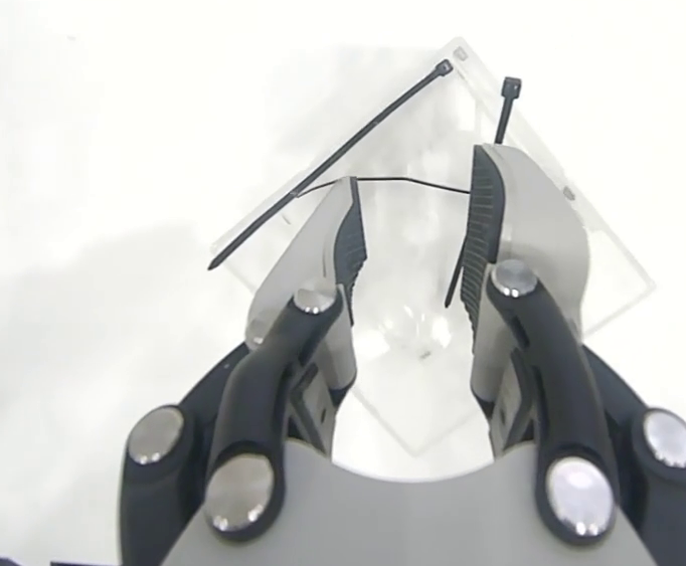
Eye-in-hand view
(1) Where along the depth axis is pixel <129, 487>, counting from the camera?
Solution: About 78 millimetres.
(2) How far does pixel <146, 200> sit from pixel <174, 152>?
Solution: ~23 millimetres
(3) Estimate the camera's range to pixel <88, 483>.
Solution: It's 247 millimetres away.
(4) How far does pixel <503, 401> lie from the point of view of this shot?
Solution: That's 83 millimetres.
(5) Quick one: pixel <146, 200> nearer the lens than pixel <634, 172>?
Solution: No
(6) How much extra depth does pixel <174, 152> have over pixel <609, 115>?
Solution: By about 34 millimetres.
